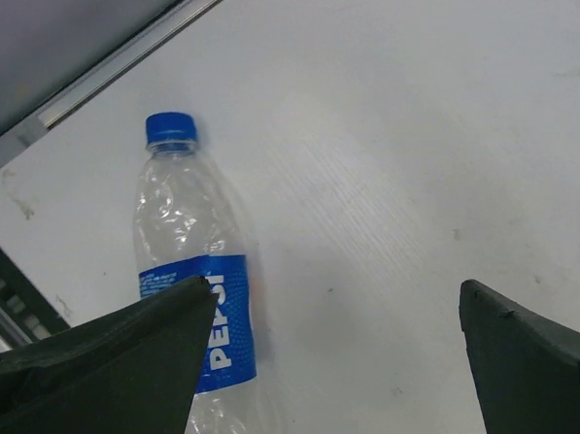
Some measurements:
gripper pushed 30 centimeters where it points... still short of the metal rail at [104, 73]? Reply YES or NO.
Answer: NO
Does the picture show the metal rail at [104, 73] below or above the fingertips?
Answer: The metal rail at [104, 73] appears above the fingertips in the picture.
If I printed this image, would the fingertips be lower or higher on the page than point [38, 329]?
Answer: In the image, the fingertips appear higher than point [38, 329].
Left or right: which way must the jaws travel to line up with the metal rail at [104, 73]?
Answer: Left, as far as I can tell.
